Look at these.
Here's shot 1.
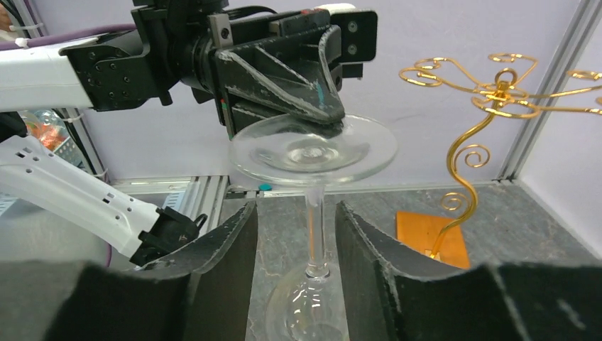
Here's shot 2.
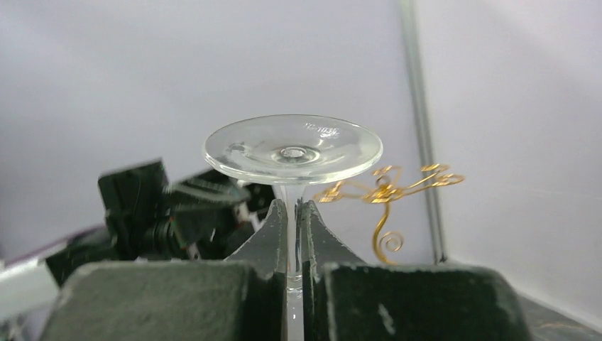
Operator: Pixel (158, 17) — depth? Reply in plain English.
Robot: The camera depth at pixel (158, 17) is 65.2cm.
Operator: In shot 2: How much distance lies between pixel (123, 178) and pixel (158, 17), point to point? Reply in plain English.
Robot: The distance of pixel (123, 178) from pixel (158, 17) is about 47.4cm.
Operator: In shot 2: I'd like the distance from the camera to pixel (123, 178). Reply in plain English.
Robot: The depth of pixel (123, 178) is 33.6cm.
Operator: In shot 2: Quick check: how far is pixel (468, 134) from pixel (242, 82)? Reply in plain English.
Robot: The distance separating pixel (468, 134) and pixel (242, 82) is roughly 55.6cm.
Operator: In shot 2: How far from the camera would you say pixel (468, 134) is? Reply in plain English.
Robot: Measured from the camera, pixel (468, 134) is 74.1cm away.
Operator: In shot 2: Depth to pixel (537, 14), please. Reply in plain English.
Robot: The camera is separated from pixel (537, 14) by 54.8cm.
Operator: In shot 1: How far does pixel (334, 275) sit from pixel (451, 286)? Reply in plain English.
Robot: The estimated distance from pixel (334, 275) to pixel (451, 286) is 51.8cm.
